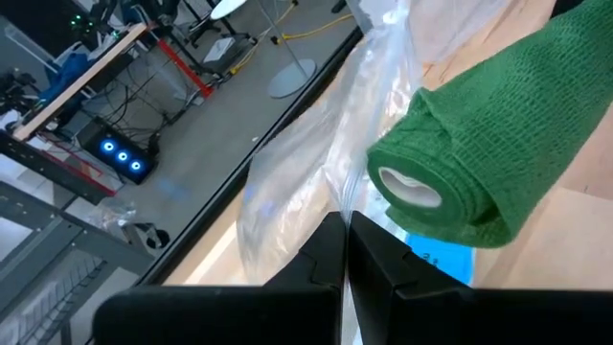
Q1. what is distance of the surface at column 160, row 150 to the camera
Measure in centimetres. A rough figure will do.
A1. 277 centimetres

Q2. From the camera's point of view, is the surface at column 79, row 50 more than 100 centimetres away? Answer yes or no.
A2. yes

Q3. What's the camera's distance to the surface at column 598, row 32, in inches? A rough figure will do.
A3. 3 inches

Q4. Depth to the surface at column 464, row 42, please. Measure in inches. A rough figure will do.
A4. 15 inches

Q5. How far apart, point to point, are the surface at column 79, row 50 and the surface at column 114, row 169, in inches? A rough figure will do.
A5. 44 inches

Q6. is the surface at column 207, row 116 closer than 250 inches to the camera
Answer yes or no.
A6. yes

